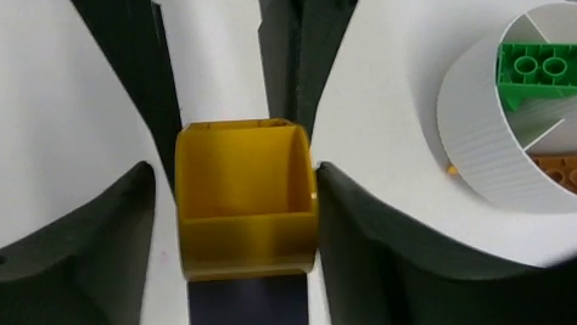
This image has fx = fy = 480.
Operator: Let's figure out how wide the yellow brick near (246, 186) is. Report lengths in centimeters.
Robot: To grasp the yellow brick near (246, 186), the gripper must open about 3 centimeters.
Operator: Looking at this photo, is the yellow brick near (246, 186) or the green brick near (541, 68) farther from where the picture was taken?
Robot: Of the yellow brick near (246, 186) and the green brick near (541, 68), the more remote from the camera is the green brick.
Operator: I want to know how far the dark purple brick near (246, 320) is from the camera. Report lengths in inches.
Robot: The dark purple brick near (246, 320) lies at roughly 5 inches from the camera.
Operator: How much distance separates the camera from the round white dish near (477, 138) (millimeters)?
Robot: From where the picture was taken, the round white dish near (477, 138) is about 332 millimeters away.
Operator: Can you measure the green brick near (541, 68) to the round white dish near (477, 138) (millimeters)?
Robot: distance from the green brick near (541, 68) to the round white dish near (477, 138) is roughly 60 millimeters
